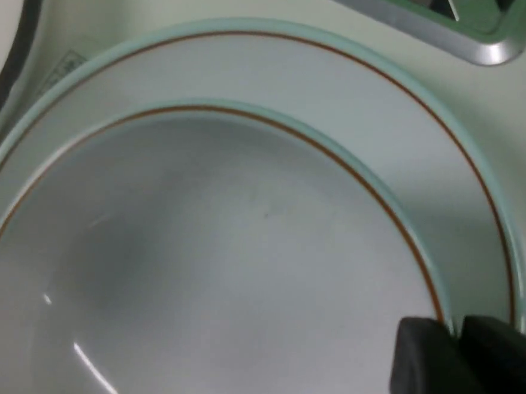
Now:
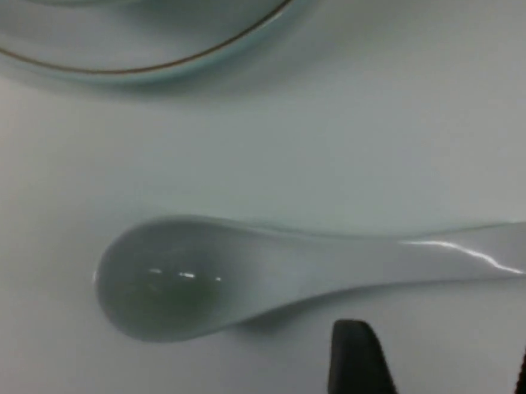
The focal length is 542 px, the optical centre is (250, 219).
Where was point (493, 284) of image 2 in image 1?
out of view
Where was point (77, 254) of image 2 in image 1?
out of view
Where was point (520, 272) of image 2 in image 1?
out of view
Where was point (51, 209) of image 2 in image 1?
out of view
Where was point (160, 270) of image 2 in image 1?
out of view
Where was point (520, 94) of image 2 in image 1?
out of view
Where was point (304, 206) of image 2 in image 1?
out of view
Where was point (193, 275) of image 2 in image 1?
out of view
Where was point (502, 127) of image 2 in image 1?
out of view
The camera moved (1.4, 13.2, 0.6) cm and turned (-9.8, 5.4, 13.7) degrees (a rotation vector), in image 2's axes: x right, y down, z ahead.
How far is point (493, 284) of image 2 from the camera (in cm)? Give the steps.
Match in image 1: out of view, so can't triangulate
Depth by eye ≈ 18.6 cm
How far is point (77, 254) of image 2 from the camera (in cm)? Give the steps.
Match in image 1: out of view, so can't triangulate
Depth by eye ≈ 20.0 cm
